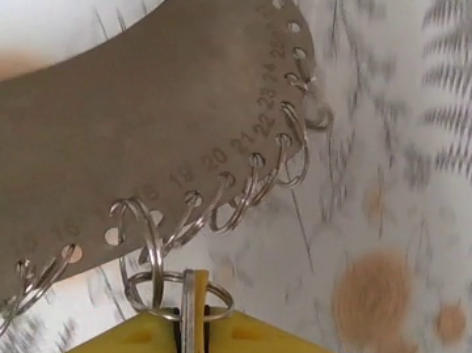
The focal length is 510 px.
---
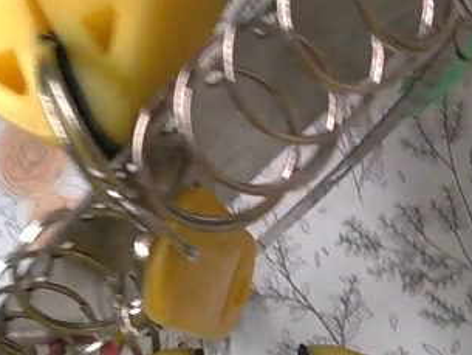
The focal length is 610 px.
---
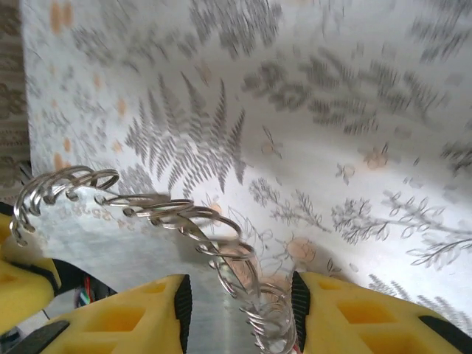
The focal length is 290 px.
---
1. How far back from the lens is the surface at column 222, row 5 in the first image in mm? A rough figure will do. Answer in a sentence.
I'd estimate 178 millimetres.
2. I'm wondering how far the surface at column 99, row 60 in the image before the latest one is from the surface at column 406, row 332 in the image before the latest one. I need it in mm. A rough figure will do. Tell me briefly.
Straight line: 191 millimetres.
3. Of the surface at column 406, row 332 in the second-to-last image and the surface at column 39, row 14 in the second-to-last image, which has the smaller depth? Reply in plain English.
Closer: the surface at column 39, row 14 in the second-to-last image
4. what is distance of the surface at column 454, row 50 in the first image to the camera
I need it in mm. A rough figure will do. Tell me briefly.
Looks like 244 millimetres.
